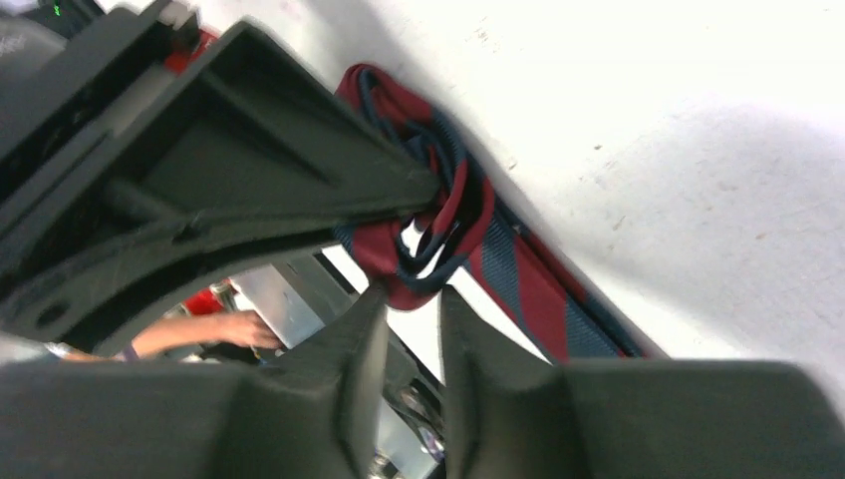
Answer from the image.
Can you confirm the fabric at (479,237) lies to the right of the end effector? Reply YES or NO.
YES
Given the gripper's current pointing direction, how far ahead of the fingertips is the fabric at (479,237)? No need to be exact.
2 centimeters
